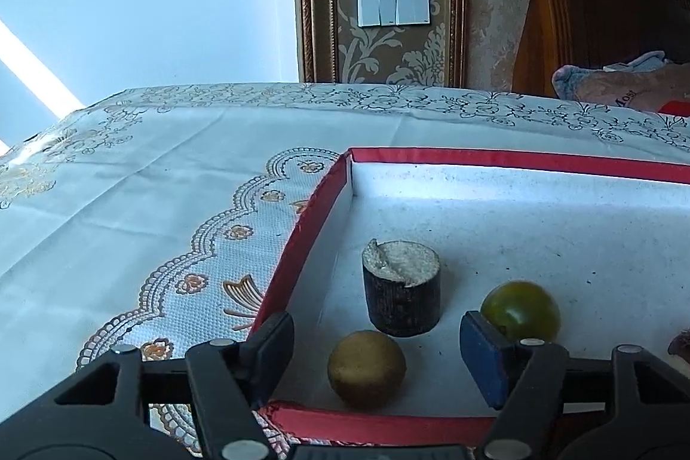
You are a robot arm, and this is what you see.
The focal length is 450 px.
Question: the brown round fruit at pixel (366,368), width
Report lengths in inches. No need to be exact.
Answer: 1 in

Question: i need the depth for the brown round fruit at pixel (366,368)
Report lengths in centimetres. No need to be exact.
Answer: 15 cm

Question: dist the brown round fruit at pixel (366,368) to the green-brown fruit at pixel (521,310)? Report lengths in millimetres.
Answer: 65 mm

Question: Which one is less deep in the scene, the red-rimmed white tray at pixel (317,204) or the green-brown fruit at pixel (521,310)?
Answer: the green-brown fruit

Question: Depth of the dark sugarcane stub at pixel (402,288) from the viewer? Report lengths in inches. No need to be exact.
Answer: 7 in

